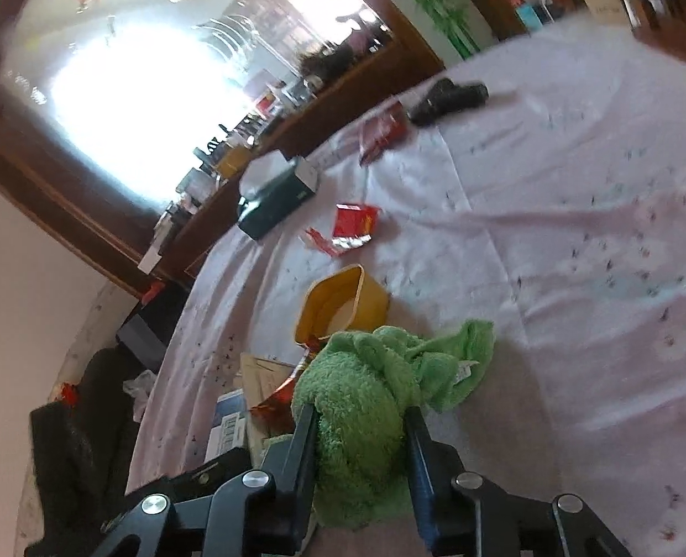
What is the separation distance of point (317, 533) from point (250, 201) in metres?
0.531

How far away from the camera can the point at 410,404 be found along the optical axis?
4.53 inches

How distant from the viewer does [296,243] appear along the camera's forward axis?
454mm

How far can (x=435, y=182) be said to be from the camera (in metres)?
0.311

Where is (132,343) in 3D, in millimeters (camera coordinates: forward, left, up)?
(1124, 822, -223)

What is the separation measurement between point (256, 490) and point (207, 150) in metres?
1.113

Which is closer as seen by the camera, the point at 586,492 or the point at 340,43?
the point at 586,492

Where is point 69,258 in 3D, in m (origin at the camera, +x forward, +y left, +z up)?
(1.220, 1.286, 0.149)

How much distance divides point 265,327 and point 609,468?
13.62 inches

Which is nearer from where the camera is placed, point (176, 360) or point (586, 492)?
point (586, 492)

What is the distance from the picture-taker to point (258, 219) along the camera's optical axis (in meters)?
0.564

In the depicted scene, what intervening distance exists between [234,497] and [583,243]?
0.677ft

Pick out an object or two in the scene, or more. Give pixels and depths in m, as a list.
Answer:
- green cloth (364,415): 0.105 m

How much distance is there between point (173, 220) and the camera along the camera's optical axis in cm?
108.2

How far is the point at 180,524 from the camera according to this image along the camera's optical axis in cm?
5.7

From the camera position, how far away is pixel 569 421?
0.114 m

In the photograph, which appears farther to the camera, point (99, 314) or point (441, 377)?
point (99, 314)

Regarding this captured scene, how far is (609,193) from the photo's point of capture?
0.538 feet
